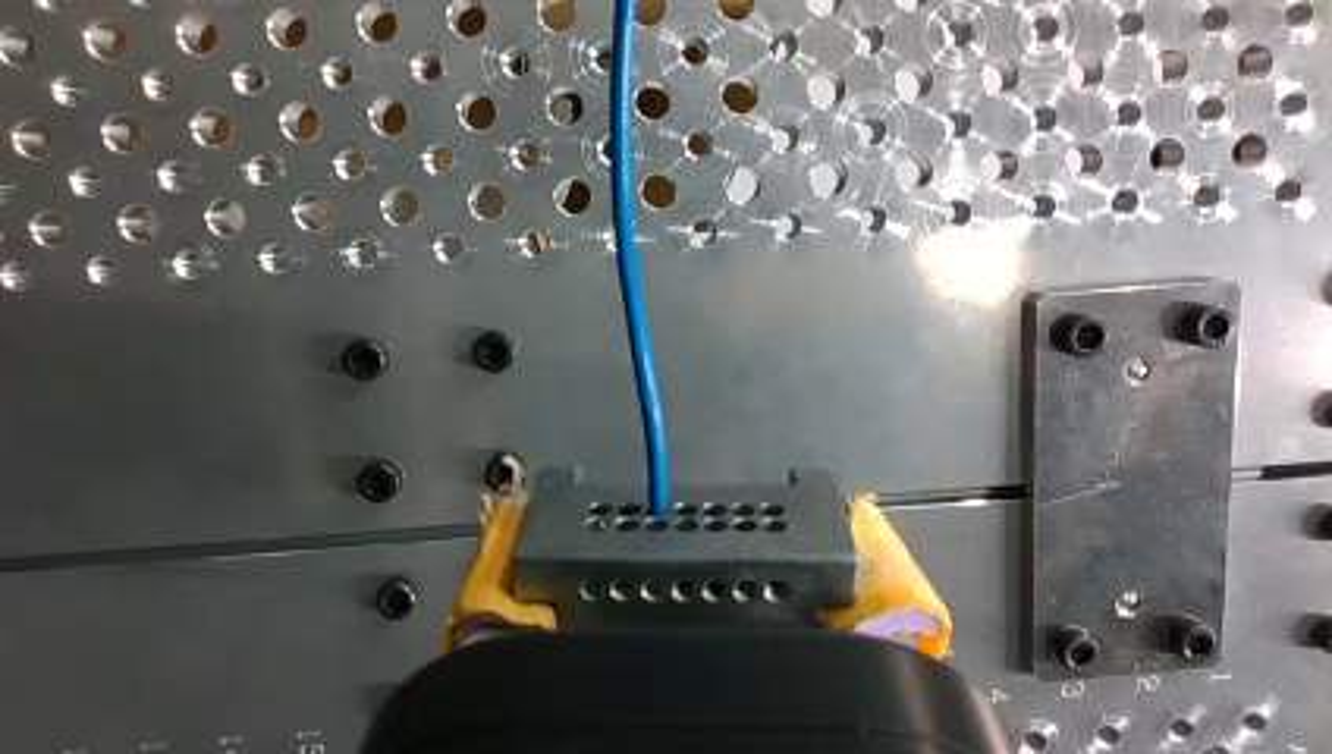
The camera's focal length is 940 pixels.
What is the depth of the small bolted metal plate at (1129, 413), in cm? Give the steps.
True span: about 9.8 cm
Opposite edges: (1132, 287), (1132, 670)
Span in pixels = 670 - 287 = 383 px
Depth = focal length * true span / span in pixels = 940 * 9.8 / 383 = 24.1 cm
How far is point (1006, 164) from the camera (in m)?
0.223
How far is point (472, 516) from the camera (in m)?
0.235
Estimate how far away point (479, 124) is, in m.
0.219
